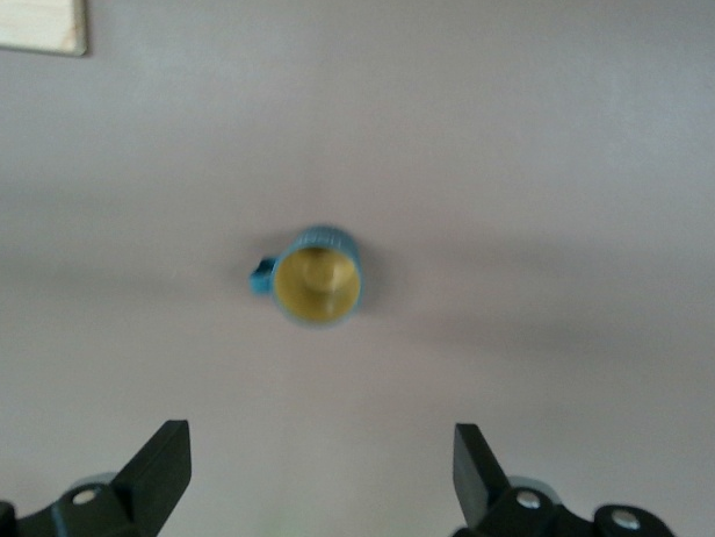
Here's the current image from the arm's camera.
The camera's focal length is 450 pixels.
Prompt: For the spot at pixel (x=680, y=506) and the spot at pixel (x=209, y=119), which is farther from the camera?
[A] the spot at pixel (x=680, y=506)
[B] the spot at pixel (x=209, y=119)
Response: A

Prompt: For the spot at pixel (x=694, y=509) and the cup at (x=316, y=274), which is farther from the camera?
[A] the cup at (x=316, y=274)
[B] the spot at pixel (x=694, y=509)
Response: B

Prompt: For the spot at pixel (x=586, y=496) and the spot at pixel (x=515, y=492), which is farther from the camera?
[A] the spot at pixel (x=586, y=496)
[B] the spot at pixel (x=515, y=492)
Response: A

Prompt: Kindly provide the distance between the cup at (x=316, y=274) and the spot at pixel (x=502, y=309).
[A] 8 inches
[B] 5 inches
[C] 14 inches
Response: A

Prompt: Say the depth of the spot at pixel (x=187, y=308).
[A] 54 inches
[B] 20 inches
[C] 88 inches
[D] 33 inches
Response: B

